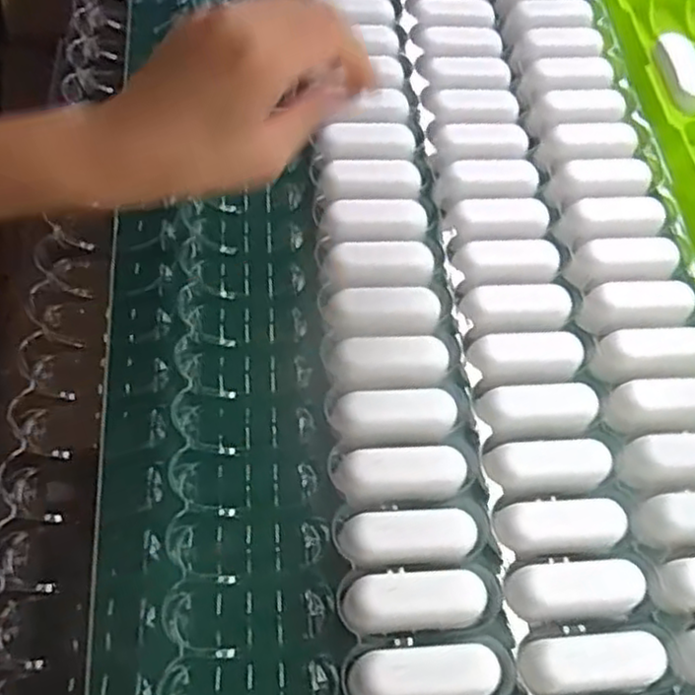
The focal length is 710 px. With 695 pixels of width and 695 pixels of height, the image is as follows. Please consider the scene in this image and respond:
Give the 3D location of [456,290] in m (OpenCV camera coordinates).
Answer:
(0.063, -0.033, 0.407)

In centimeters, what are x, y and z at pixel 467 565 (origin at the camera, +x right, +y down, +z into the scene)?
(5.6, 10.2, 33.0)

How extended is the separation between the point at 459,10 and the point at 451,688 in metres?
0.44

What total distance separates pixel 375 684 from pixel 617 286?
0.25 metres

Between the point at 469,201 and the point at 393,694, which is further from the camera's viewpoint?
the point at 469,201

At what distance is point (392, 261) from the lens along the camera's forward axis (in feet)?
1.33

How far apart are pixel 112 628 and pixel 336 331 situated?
0.18 meters

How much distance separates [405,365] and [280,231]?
122mm

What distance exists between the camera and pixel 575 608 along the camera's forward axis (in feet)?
1.07

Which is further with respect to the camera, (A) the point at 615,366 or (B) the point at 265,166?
(A) the point at 615,366

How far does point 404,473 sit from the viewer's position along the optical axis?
0.34 metres

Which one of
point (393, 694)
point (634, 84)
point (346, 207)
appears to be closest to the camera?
point (393, 694)

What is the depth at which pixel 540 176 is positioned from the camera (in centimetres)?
45.3

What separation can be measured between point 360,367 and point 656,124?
273 mm

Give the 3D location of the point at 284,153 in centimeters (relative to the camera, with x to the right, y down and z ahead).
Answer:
(-2.9, -9.0, 32.6)

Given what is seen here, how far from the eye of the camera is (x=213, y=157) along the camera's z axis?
305mm

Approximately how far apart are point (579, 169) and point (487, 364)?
0.16 meters

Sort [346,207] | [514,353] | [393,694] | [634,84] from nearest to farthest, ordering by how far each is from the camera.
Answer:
1. [393,694]
2. [514,353]
3. [346,207]
4. [634,84]

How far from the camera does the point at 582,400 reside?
0.37 metres

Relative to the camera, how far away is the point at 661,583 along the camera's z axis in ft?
1.10

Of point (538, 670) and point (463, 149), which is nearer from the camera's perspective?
point (538, 670)

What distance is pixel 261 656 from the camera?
0.32 meters

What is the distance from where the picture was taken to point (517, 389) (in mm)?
370
